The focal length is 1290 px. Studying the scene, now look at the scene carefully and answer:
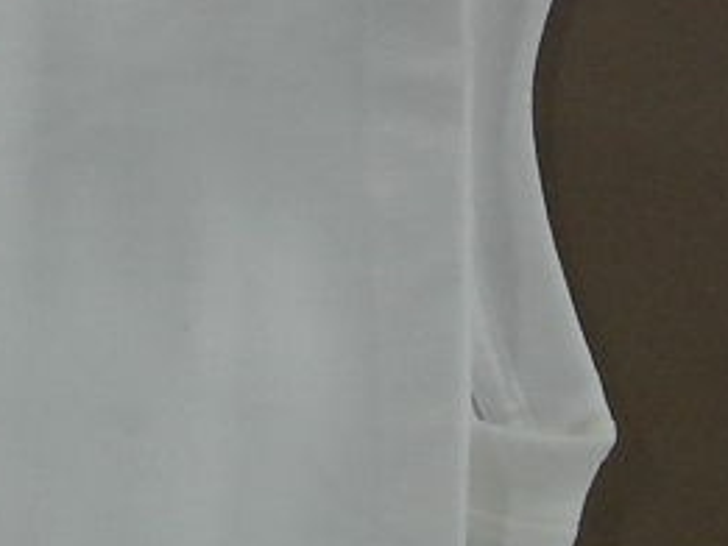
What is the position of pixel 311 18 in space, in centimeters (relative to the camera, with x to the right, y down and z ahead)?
(-1.2, -6.0, 29.9)

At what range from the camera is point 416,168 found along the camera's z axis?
295mm

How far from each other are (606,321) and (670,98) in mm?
52

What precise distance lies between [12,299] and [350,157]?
9.0 cm

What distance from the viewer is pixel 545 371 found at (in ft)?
0.952

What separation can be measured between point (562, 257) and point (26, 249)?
0.128m

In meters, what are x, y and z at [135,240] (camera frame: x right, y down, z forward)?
(-0.054, -0.008, 0.307)

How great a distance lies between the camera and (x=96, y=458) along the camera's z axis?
12.17 inches

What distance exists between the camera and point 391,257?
297 millimetres

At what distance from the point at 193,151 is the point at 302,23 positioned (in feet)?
0.130

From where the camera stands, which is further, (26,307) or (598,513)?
(26,307)

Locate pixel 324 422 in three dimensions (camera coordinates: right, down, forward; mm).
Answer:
(-9, 34, 299)

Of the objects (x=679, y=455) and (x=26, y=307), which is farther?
(x=26, y=307)

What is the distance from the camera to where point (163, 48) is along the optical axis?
1.004 feet

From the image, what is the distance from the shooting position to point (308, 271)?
11.83 inches

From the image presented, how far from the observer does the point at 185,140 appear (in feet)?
1.000

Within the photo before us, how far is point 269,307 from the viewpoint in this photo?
302 mm

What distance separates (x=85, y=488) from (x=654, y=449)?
0.133 metres

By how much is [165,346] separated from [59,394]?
1.14 inches

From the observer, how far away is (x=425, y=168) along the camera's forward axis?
0.295 m
